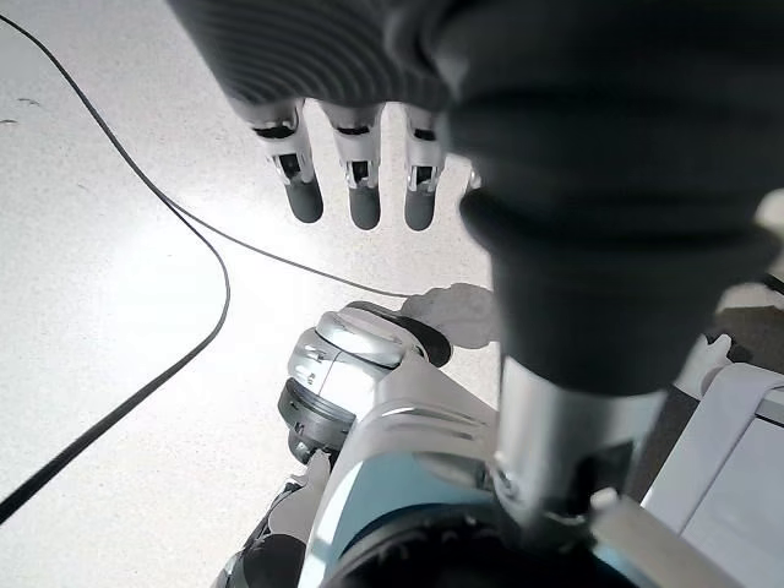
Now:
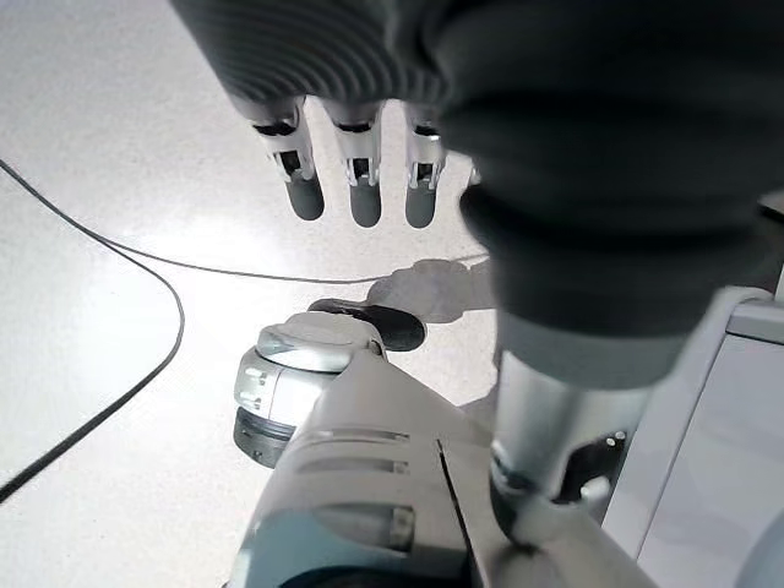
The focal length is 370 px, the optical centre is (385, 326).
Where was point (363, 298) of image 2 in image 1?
[397, 308]
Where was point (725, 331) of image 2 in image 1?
[755, 413]
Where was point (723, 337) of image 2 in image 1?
[752, 418]
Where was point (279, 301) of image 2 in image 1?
[320, 296]
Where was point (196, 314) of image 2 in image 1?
[240, 290]
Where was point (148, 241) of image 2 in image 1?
[213, 215]
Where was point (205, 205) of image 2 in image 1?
[272, 191]
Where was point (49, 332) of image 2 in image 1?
[102, 279]
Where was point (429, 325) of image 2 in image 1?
[456, 347]
